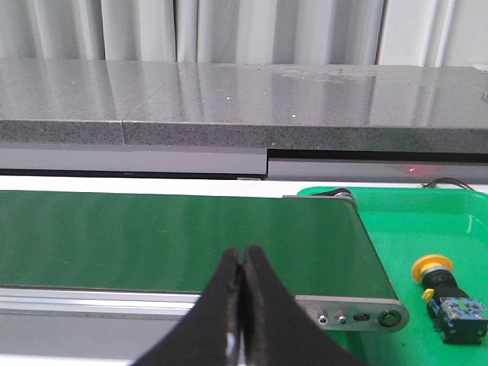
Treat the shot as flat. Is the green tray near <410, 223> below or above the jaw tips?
Above
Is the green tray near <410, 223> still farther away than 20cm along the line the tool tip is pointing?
Yep
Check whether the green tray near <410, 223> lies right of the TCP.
Yep
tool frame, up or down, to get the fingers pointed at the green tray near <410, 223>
Down
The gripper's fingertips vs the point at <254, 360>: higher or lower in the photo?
Higher
